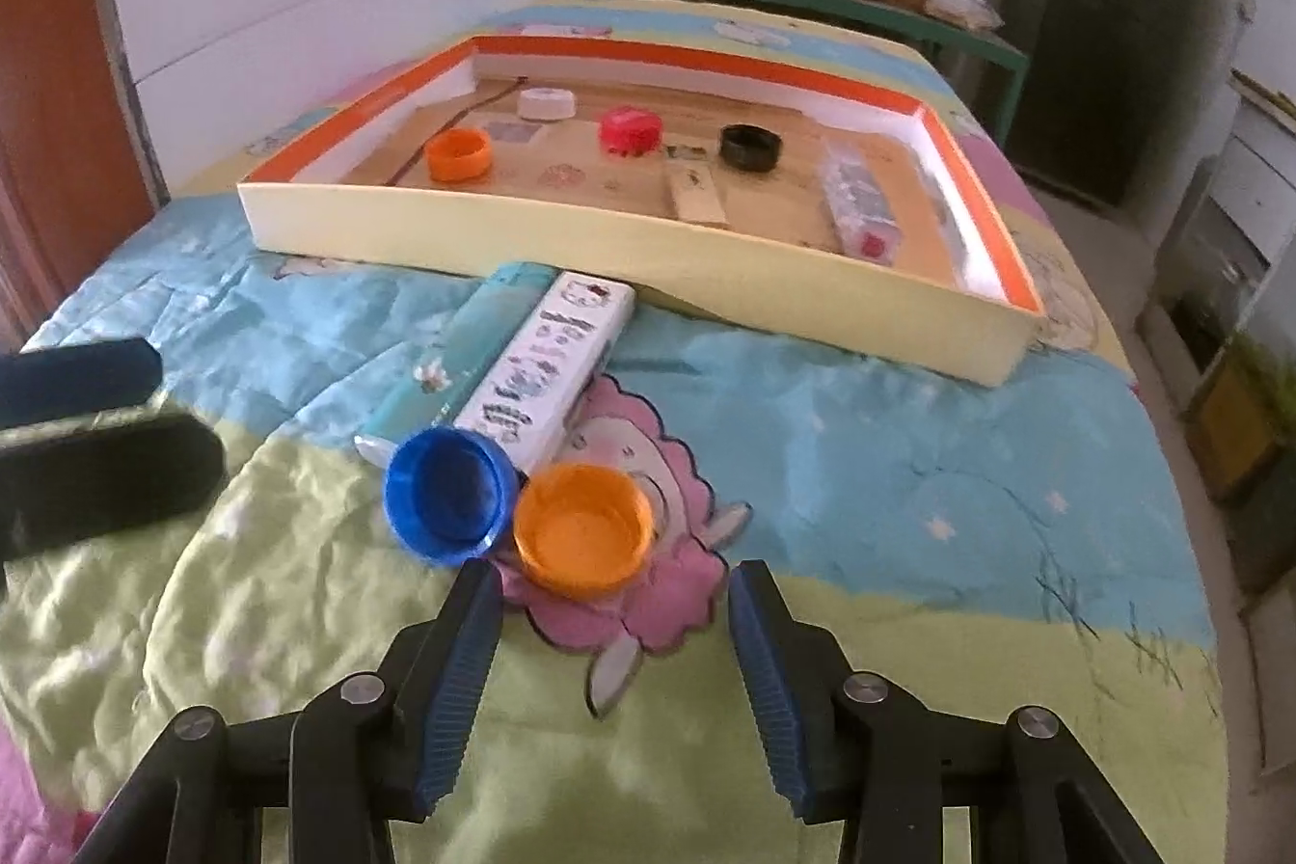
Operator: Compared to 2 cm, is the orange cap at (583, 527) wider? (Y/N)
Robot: Y.
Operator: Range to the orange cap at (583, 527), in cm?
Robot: About 13.3 cm.
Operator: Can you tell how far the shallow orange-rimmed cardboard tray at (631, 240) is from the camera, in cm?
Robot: About 17.4 cm.
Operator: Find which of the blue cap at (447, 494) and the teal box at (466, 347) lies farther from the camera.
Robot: The teal box.
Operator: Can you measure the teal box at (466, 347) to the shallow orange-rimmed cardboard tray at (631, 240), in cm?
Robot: About 5.9 cm.
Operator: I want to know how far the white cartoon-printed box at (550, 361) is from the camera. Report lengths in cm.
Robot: About 16.0 cm.
